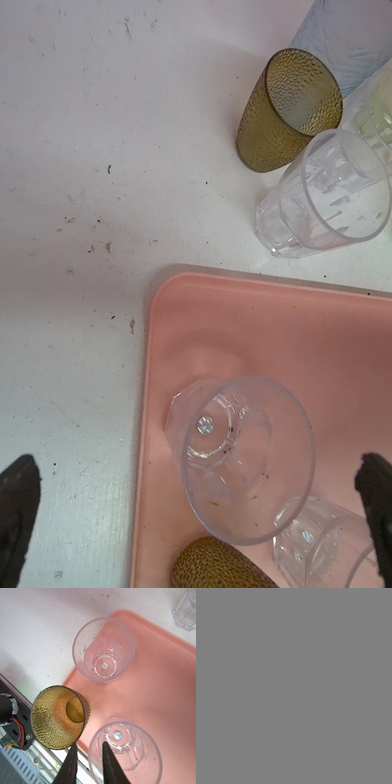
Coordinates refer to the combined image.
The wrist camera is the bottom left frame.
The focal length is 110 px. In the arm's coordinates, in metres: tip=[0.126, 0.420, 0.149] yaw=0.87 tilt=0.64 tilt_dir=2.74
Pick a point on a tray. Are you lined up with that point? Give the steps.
Tray: at (175, 698)
Where the gripper would land if lowered vertically: (101, 721)
Gap right in the image ≈ 0.138 m
Gap up in the image ≈ 0.042 m
Image right, in the arm's axes = (cos(yaw), sin(yaw)) = (cos(0.87), sin(0.87)) = (0.645, 0.764)
Image up, in the arm's axes = (-sin(yaw), cos(yaw)) = (-0.764, 0.645)
Move = gap right * image right + gap up * image up = 0.138 * (0.645, 0.764) + 0.042 * (-0.764, 0.645) = (0.057, 0.133) m
Goal = tip + move = (0.126, 0.420) + (0.057, 0.133) = (0.183, 0.553) m
Distance to move = sqrt(0.057^2 + 0.133^2) = 0.145 m
Lined up (within 0.02 m)? 0.145 >= 0.02, so no
